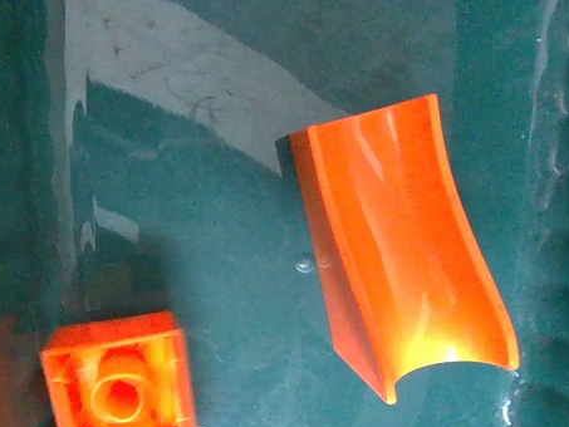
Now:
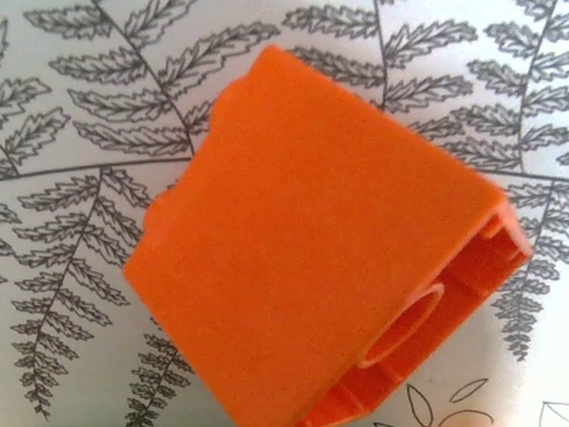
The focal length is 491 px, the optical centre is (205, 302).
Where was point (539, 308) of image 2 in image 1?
out of view
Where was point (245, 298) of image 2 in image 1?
out of view
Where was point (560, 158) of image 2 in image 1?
out of view
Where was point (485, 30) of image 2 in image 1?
out of view
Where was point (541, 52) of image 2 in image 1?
out of view
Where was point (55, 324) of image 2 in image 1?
out of view
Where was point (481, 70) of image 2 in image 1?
out of view
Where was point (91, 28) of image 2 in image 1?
out of view
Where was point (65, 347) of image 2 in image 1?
out of view
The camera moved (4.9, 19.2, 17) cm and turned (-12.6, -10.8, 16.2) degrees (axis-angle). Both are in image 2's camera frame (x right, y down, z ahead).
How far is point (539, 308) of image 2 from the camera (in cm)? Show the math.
Same point in image 1: out of view, so can't triangulate
Depth ≈ 7.5 cm
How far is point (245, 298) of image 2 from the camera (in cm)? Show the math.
Same point in image 1: out of view, so can't triangulate
Depth ≈ 5.0 cm
